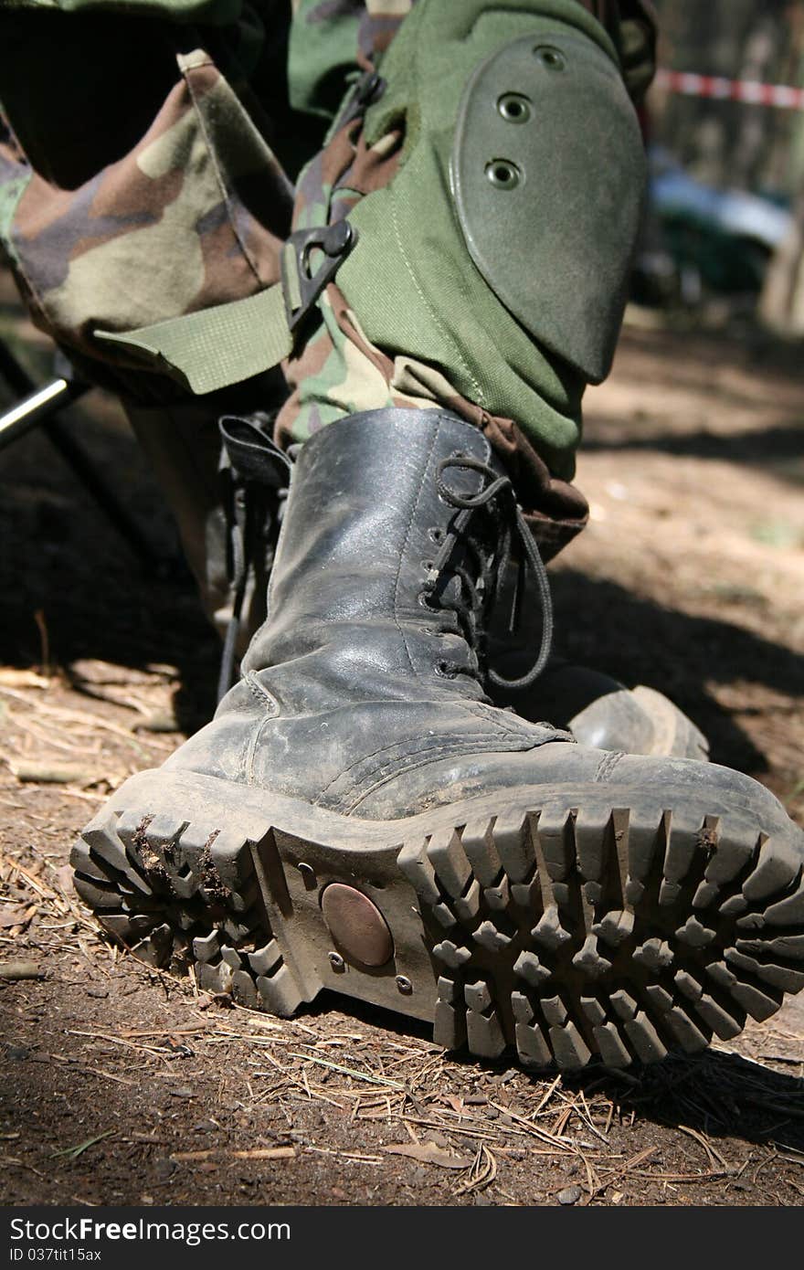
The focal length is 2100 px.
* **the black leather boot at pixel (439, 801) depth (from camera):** 0.86 meters
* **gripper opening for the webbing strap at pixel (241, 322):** 0.04 meters
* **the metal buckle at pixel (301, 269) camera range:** 1.00 meters
